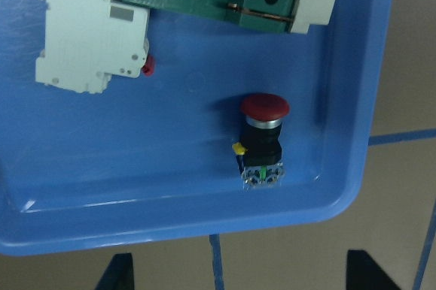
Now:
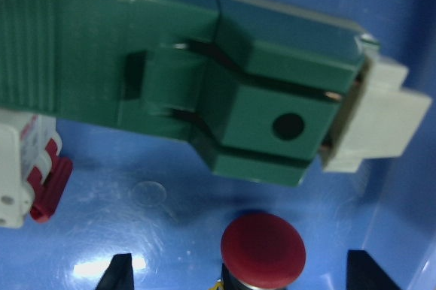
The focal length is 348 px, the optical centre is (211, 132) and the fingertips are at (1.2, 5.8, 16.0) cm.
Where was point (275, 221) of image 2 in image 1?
[269, 95]
